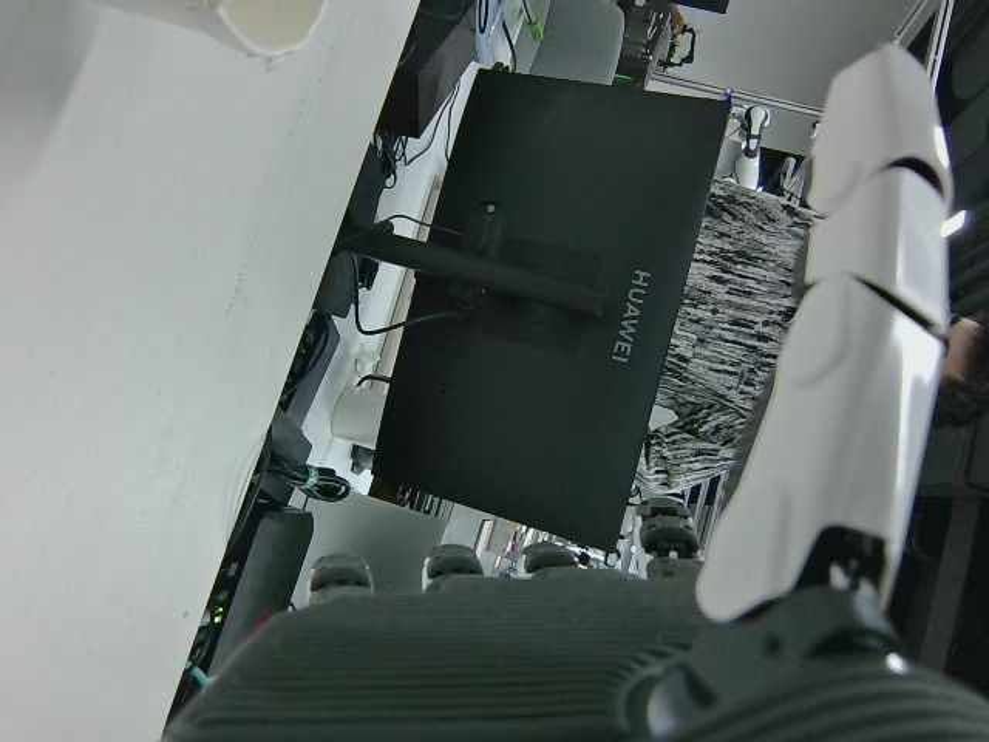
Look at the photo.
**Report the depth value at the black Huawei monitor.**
The camera is 0.84 meters from the black Huawei monitor.

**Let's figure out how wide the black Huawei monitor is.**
0.28 meters, roughly.

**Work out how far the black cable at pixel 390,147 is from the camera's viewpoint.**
That's 0.91 meters.

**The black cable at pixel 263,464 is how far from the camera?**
Depth: 0.64 meters.

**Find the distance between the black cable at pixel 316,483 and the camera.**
0.80 meters from the camera.

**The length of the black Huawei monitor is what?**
Maybe 0.52 meters.

